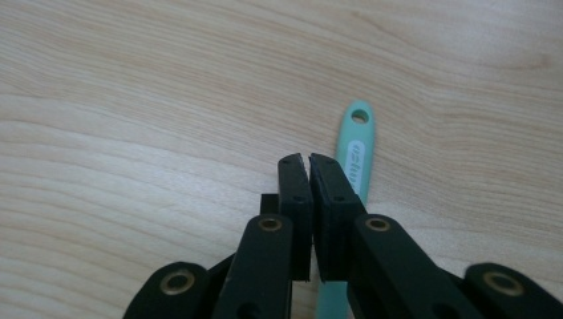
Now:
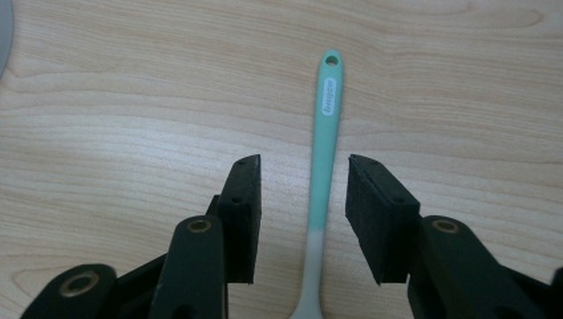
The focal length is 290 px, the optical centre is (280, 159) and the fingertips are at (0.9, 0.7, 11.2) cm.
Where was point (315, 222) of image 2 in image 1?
out of view
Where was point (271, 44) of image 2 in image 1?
[277, 84]
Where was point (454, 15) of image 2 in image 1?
[525, 70]
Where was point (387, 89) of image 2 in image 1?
[434, 163]
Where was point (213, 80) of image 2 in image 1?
[191, 125]
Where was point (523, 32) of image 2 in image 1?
out of view
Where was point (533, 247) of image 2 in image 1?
out of view
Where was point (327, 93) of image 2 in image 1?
[351, 163]
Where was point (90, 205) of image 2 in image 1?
out of view
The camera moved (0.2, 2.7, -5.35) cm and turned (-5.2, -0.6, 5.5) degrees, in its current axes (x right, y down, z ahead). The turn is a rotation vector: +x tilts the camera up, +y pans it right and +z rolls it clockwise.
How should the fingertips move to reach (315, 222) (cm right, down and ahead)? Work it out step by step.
Same point in image 1: out of view, so can't triangulate
Depth ≈ 15.7 cm
Right of the camera = (x - centre x) * depth / focal length = (315 - 280) * 15.7 / 290 = 1.9 cm
Down from the camera = (y - centre y) * depth / focal length = (222 - 159) * 15.7 / 290 = 3.4 cm
From the fingertips = (right, down, depth) - fingertips = (1.9, 3.4, 15.7) - (0.9, 0.7, 11.2) = (1.0, 2.7, 4.5) cm
Between the fingers? no
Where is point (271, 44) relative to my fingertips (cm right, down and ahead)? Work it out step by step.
Same point in image 1: (277, 84)
Lens distortion: small
Without the rotation = (277, 84) rotated by (5.2, 0.6, -5.5) degrees = (271, 56)
Shift in y = 56 - 44 = 12 px
Pixels from centre = 56 - 159 = -103 px
Depth = (focal length * move down - pixels from centre * move ahead) / shift = (290 * 2.7 - (-103) * (-5.35)) / 12 = (783 - 551.05) / 12 = 231.95 / 12 = 19.3 cm
Right of the camera = (x - centre x) * depth / focal length = (271 - 280) * 19.3 / 290 = -0.6 cm
Down from the camera = (y - centre y) * depth / focal length = (44 - 159) * 19.3 / 290 = -7.7 cm
From the fingertips = (right, down, depth) - fingertips = (-0.6, -7.7, 19.3) - (0.9, 0.7, 11.2) = (-1.5, -8.4, 8.1) cm
Between the fingers? no
